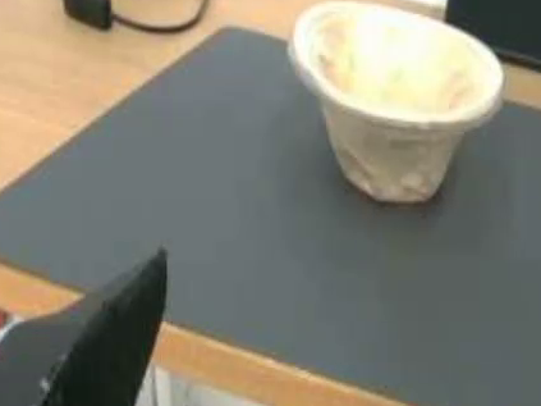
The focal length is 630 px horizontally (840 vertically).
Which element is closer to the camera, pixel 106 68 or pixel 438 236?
pixel 438 236

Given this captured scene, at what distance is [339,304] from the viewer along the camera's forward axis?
36.4 centimetres

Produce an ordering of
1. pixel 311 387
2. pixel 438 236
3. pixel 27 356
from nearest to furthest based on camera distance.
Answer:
1. pixel 27 356
2. pixel 311 387
3. pixel 438 236

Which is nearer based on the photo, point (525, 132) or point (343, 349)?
point (343, 349)

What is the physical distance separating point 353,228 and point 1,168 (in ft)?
0.752

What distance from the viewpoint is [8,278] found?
0.353 m

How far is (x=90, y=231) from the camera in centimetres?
38.7

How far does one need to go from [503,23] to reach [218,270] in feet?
1.610

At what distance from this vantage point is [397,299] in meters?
0.373

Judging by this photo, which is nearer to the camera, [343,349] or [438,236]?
[343,349]

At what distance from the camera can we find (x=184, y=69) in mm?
592

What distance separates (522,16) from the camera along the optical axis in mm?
702

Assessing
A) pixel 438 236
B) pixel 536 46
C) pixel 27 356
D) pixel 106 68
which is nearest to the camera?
pixel 27 356

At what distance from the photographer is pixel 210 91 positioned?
0.562 m

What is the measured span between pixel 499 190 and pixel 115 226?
0.295 m

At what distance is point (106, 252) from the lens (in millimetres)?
374

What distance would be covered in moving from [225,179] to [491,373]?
214 millimetres

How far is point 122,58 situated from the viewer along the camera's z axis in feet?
1.942

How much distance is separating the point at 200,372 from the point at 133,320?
0.746 feet

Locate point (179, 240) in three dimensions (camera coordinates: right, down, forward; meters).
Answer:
(-0.054, 0.018, 0.393)

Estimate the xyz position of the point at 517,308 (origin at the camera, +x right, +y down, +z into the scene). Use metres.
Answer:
(0.157, 0.049, 0.377)

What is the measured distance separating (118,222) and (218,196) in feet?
0.229

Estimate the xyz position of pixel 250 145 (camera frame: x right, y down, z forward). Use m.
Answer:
(-0.014, -0.032, 0.498)
